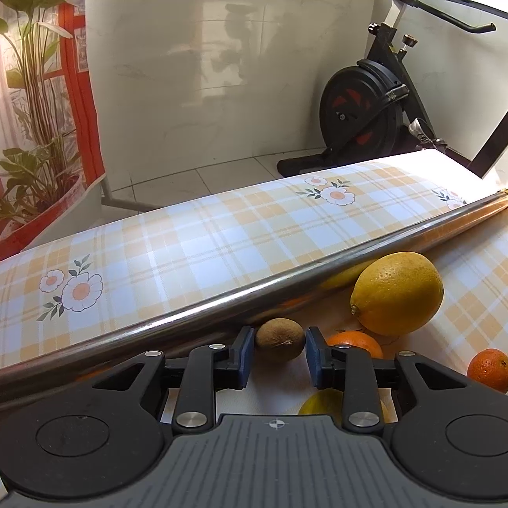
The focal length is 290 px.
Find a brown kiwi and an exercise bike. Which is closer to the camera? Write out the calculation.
Brown kiwi: pixel (279, 341), depth ≈ 14.7 cm
Exercise bike: pixel (368, 97), depth ≈ 96.7 cm
Compare the depths: 14.7 < 96.7
Answer: brown kiwi
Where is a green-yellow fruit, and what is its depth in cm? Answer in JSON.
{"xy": [396, 297], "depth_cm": 16.4}
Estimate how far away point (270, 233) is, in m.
0.26
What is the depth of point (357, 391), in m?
0.07
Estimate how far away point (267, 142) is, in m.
1.37
